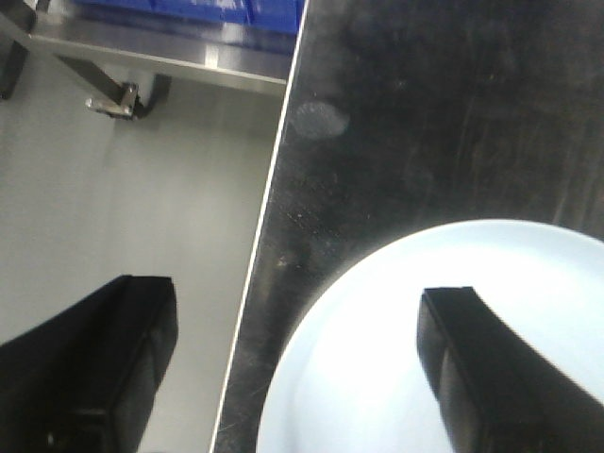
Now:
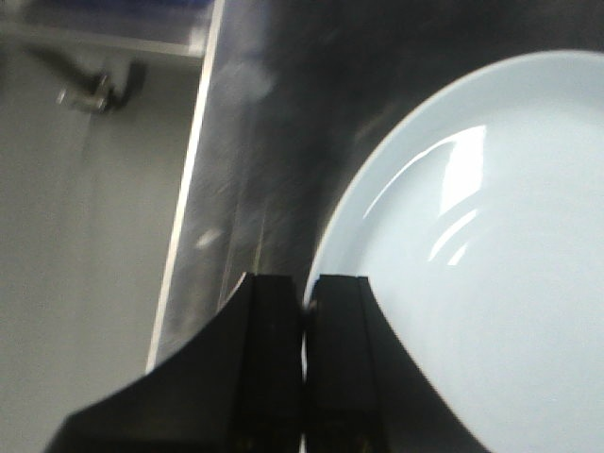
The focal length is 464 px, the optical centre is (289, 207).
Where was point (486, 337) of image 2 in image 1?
hidden
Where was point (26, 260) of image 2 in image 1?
[44, 261]
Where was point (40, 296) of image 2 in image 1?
[55, 298]
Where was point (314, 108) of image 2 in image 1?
[386, 146]
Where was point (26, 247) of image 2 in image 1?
[45, 249]
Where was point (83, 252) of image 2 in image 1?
[100, 256]
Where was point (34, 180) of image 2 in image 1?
[56, 183]
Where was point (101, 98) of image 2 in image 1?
[127, 107]
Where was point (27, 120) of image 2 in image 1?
[53, 124]
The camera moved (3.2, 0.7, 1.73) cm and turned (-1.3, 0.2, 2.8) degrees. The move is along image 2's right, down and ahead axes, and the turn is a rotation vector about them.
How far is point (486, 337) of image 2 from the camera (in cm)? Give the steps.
In image 1: hidden, so can't triangulate
Depth ~ 16.3 cm
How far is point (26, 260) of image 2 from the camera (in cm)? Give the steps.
In image 1: (44, 261)
Lens distortion: small
Corrected for the turn = (44, 261) rotated by (1.3, -0.2, -2.8) degrees = (45, 262)
Parallax in x = 45 - 26 = 19 px
Pixels from centre = 45 - 289 = -244 px
Depth = (focal length * move right - pixels from centre * move ahead) / parallax = (464 * 3.2 - (-244) * 1.73) / 19 = (1484.8 - (-422.12)) / 19 = 1906.92 / 19 = 100.4 cm
